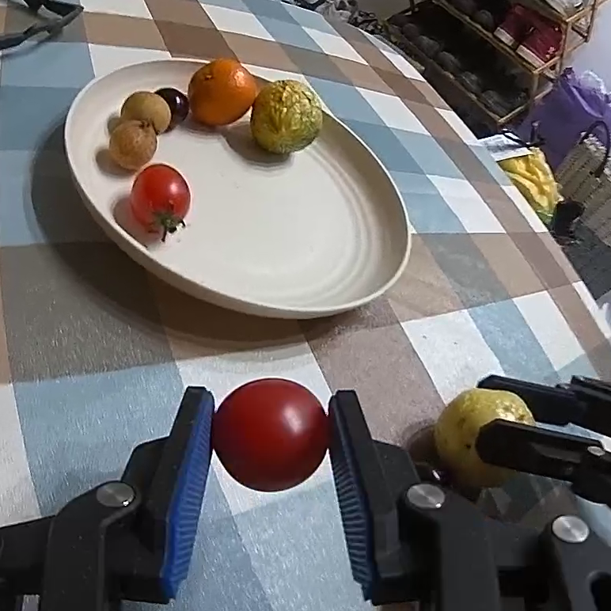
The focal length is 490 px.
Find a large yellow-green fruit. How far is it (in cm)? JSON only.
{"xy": [285, 124], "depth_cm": 27.8}
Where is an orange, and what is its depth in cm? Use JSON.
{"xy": [224, 89], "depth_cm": 27.5}
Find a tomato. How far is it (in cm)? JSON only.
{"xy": [267, 428], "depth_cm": 11.5}
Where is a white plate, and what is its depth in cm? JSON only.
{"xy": [303, 235], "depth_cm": 27.0}
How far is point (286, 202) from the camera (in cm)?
28.2
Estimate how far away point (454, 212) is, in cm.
37.8
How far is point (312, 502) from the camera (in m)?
0.176
